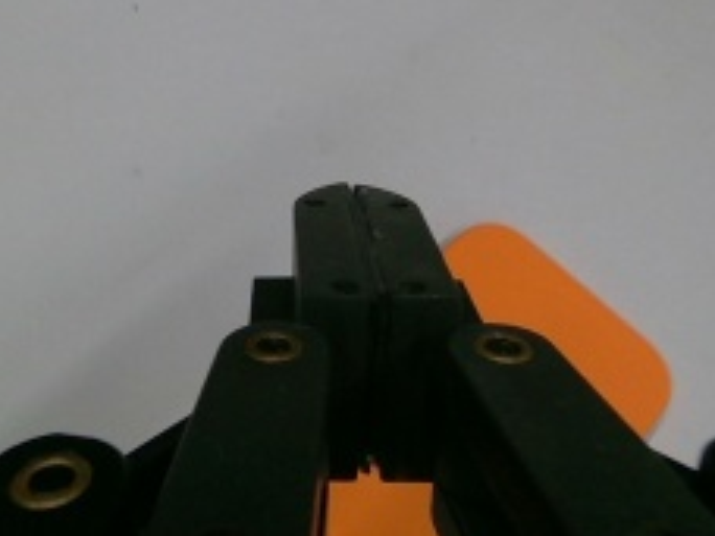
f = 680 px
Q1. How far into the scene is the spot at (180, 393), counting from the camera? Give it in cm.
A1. 19.2

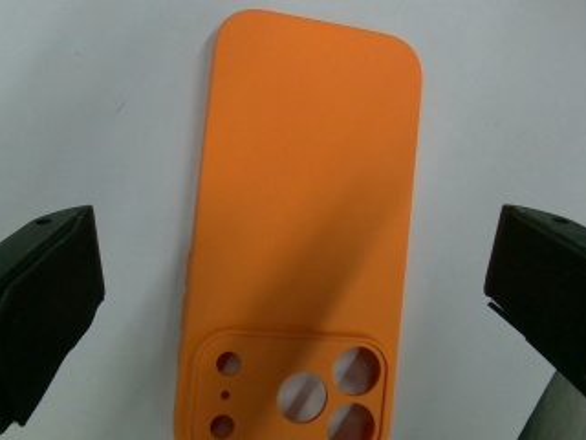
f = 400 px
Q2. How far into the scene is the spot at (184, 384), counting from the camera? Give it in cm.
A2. 12.5

